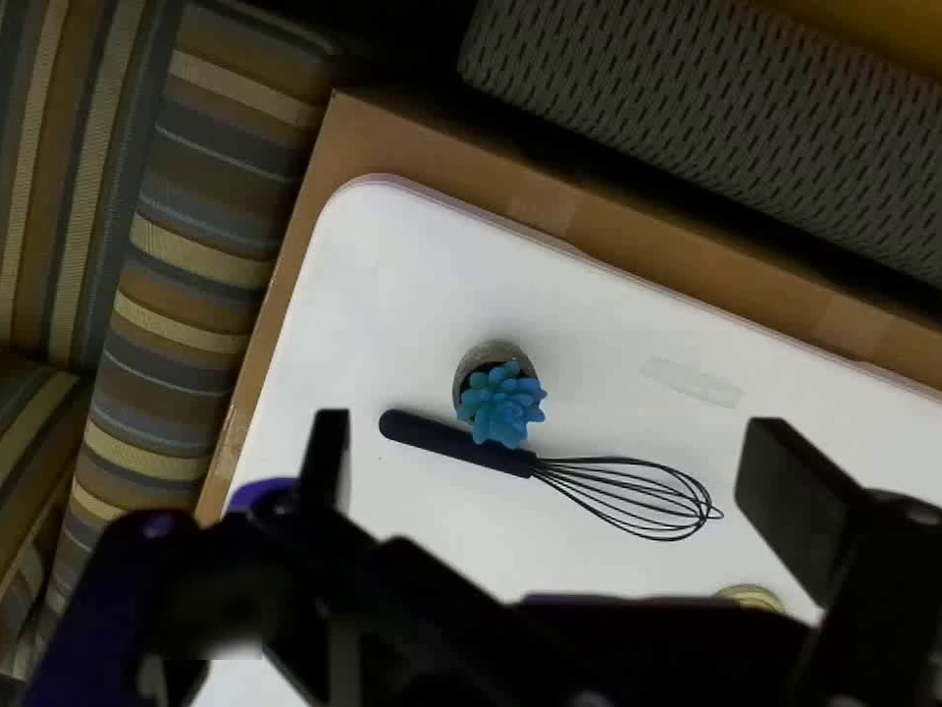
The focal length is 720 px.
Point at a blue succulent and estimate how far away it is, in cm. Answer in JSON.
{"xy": [502, 396], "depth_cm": 48.2}
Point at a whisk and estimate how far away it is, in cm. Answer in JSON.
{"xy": [651, 502], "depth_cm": 59.1}
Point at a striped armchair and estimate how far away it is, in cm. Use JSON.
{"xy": [49, 145], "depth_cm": 73.6}
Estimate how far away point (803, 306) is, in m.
0.556
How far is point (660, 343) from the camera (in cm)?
54.2
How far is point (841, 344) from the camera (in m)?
0.564
